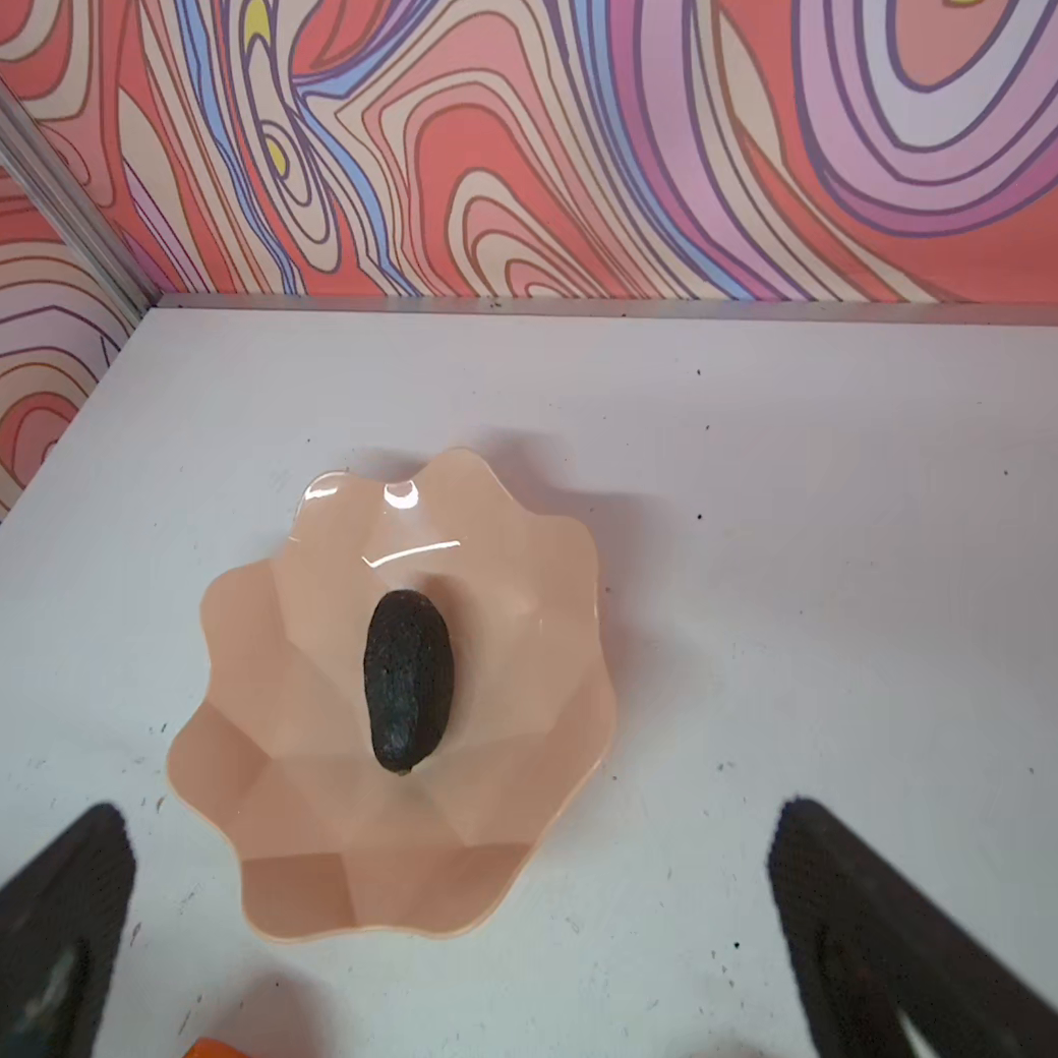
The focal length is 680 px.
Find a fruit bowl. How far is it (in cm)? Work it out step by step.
Pixel: (368, 847)
Opposite edges: (358, 477), (416, 933)
Size in the image = √((416 − 358)² + (933 − 477)²) = 460 px
Actual size ≈ 24.4 cm
Distance = focal length × actual size / size in the image = 680 × 24.4 / 460 = 36.1 cm
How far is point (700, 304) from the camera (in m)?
0.552
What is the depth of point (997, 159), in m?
0.417
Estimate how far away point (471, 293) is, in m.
0.652
